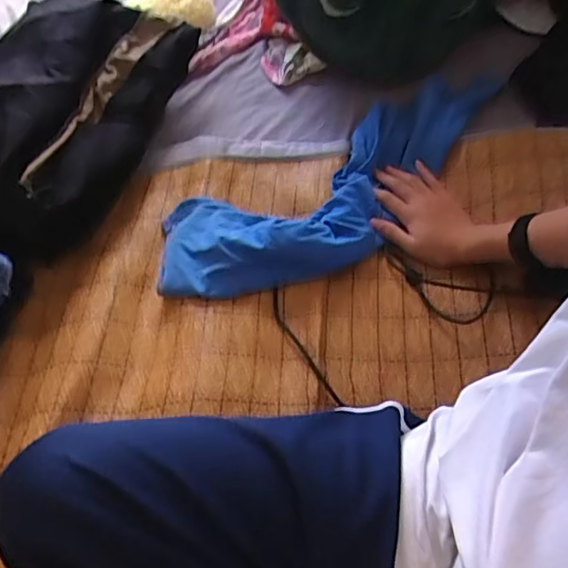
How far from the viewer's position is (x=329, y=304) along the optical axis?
68.3cm

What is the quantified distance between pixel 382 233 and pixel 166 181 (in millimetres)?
313

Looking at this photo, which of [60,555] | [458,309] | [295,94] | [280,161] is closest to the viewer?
[60,555]

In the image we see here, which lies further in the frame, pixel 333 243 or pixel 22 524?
pixel 333 243

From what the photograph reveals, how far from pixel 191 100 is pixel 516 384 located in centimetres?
65.9

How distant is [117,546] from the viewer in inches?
16.99

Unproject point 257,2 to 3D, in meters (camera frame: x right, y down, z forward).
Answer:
(-0.048, -0.511, 1.007)

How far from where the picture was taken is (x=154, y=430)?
489 mm

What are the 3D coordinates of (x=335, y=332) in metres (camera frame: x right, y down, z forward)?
(0.061, 0.056, 0.662)

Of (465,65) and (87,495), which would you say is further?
(465,65)

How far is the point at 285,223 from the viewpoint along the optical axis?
676 mm

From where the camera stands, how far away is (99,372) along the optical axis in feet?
2.10

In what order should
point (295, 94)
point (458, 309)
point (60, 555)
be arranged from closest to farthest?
point (60, 555) < point (458, 309) < point (295, 94)

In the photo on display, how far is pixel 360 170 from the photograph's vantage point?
2.467 ft

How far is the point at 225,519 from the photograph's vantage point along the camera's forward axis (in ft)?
1.48

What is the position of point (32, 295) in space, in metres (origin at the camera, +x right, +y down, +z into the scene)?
(-0.308, 0.014, 0.703)

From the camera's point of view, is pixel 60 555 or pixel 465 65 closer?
pixel 60 555

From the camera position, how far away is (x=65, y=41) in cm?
78.2

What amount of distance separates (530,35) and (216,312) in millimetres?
684

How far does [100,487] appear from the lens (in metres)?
0.44

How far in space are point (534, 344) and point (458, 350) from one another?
192mm

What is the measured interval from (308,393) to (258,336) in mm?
90

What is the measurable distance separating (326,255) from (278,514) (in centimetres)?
32.9
